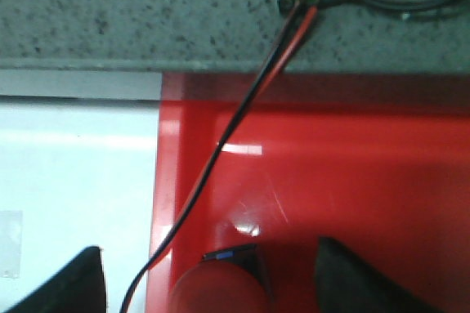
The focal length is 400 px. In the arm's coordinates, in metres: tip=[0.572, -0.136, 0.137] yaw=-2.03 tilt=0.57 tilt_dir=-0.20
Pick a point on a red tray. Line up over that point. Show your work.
Red tray: pixel (376, 180)
Where the gripper would land: (229, 266)
Error right in the picture ≈ 0.069 m
Error up in the picture ≈ 0.038 m
Picture right, in the arm's axes = (cos(yaw), sin(yaw)) = (cos(-2.03), sin(-2.03)) = (-0.443, -0.896)
Picture up, in the arm's axes = (-sin(yaw), cos(yaw)) = (0.896, -0.443)
Move = error right · picture right + error up · picture up = 0.069 · (-0.443, -0.896) + 0.038 · (0.896, -0.443) = (0.003, -0.079) m
Target = tip + move = (0.572, -0.136) + (0.003, -0.079) = (0.575, -0.215) m
Length of the move = √(0.003² + (-0.079)²) = 0.079 m
Already lined up (within 0.02 m)? 0.079 ≥ 0.02, so no
